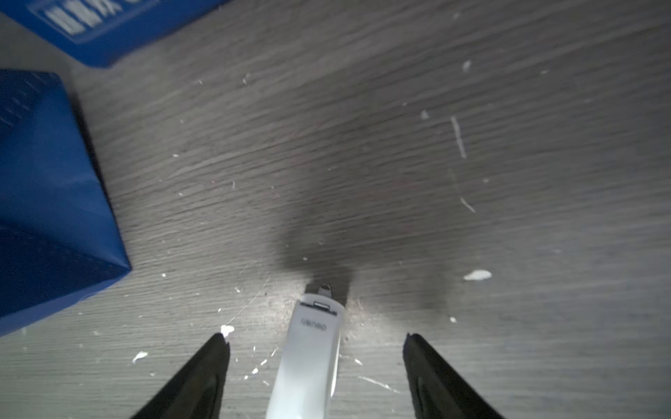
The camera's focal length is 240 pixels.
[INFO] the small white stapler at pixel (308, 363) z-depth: 9 centimeters.
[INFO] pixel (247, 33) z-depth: 10 centimeters.
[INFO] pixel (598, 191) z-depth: 9 centimeters.
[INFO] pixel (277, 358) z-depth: 13 centimeters.
